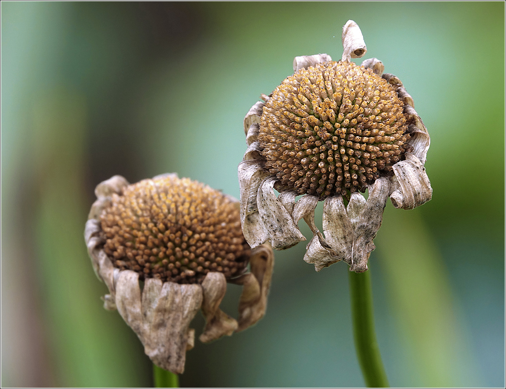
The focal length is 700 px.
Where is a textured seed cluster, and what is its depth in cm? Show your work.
Location: (174, 231)
Endpoints: (100, 219), (247, 244)
Span in the image = √((247 − 100)² + (244 − 219)²) = 149 px
Physical span ≈ 2.5 cm
Depth = focal length × physical span ÷ span in the image = 700 × 2.5 ÷ 149 = 11.7 cm
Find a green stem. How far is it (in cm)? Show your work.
Location: (366, 329)
Endpoints: (357, 273), (374, 386)
Span in the image = √((374 − 357)² + (386 − 273)²) = 114 px
Physical span ≈ 1.8 cm
Depth = focal length × physical span ÷ span in the image = 700 × 1.8 ÷ 114 = 11.1 cm
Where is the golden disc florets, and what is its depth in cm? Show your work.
Location: (332, 129)
Endpoints: (261, 152), (402, 109)
Span in the image = √((402 − 261)² + (152 − 109)²) = 147 px
Physical span ≈ 2.1 cm
Depth = focal length × physical span ÷ span in the image = 700 × 2.1 ÷ 147 = 10.0 cm
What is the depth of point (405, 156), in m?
0.099
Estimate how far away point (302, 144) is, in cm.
9.8
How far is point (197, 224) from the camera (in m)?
0.115
